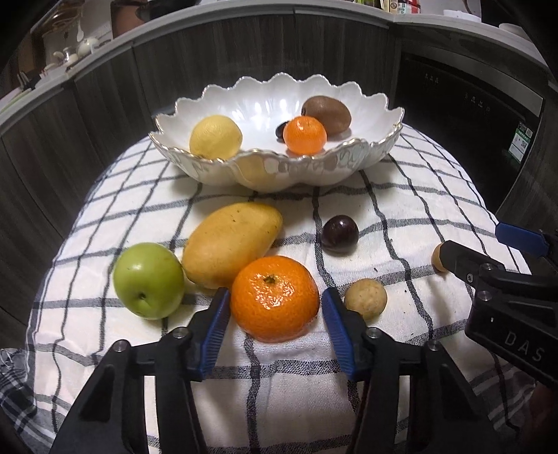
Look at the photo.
Input: In pixel coordinates with the origin at the top-left and y increasing downward, which has the larger y value: the small orange mandarin at column 304, row 135 or the round green apple at column 149, row 280?
Output: The round green apple
Input: If the robot exchanged the positions of the round green apple at column 149, row 280 and the small orange mandarin at column 304, row 135, would the round green apple at column 149, row 280 appear on the left or right of the small orange mandarin at column 304, row 135?
Output: Right
Input: Should the operator aim the camera further left or right to push the round green apple at column 149, row 280 out of the frame sooner?
Output: Right
Input: If the small tan round fruit at column 365, row 298 were in the middle of the frame, which direction, left or right, would the camera turn to put the large round orange at column 274, row 298 there instead?
Output: Left
